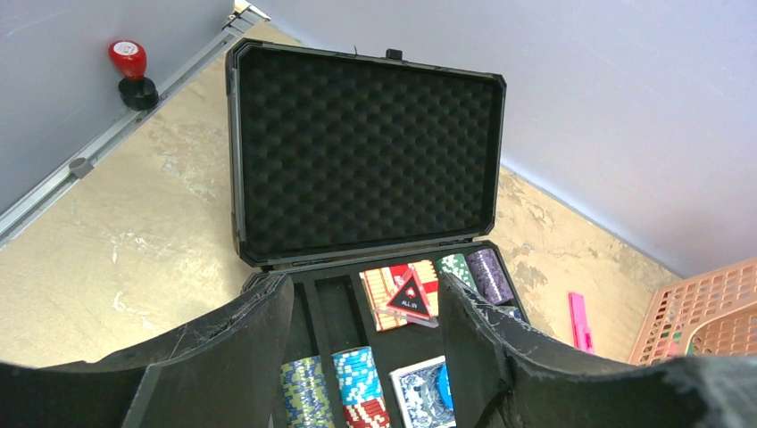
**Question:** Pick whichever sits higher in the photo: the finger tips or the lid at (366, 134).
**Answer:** In the photo, the lid at (366, 134) appears higher than the finger tips.

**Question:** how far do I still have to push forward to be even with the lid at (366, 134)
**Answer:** About 27.8 centimetres, forward only.

